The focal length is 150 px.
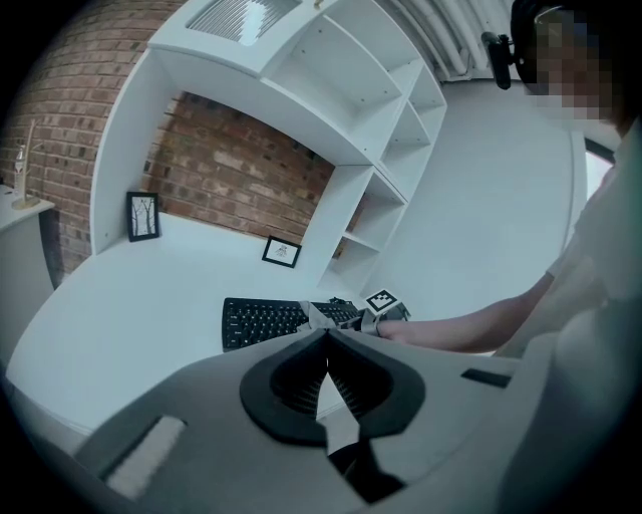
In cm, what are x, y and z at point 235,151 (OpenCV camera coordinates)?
(-34.6, -40.8, 47.2)

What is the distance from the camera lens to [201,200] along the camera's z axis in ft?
1.60

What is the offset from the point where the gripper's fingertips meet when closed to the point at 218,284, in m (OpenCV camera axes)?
(-0.301, 0.028, 0.256)

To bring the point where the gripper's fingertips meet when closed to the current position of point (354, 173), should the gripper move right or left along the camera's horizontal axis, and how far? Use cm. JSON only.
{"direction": "right", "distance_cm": 10.7}

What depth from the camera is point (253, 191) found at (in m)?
0.58

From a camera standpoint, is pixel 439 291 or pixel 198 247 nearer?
pixel 198 247

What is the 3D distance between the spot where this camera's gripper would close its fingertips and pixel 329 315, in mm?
361

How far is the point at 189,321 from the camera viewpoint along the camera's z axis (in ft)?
0.75

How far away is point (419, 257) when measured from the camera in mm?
769

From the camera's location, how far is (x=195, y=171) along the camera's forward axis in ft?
1.41

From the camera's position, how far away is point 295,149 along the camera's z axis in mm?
578

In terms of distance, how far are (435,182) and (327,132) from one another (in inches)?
30.27

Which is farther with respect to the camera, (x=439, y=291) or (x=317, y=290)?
(x=439, y=291)

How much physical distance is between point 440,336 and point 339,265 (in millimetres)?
677

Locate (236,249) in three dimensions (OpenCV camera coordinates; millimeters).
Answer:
(-358, -24, 568)

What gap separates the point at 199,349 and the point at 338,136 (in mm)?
597

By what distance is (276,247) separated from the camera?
64.3 cm

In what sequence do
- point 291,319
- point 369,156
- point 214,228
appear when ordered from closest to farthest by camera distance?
1. point 291,319
2. point 369,156
3. point 214,228

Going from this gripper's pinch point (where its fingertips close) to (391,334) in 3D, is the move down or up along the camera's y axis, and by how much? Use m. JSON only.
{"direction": "down", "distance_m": 0.097}

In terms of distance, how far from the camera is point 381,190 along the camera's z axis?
0.61 meters

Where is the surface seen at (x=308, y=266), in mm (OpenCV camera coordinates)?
(-65, 47, 632)

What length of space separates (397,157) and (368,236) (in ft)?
1.52

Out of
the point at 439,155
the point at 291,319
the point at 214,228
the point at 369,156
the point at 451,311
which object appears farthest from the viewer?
the point at 439,155

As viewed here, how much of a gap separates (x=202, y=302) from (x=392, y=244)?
96.0 centimetres

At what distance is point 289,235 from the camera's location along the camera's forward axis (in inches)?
29.85

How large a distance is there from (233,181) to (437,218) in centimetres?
102.8

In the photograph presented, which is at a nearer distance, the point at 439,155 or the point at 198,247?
the point at 198,247
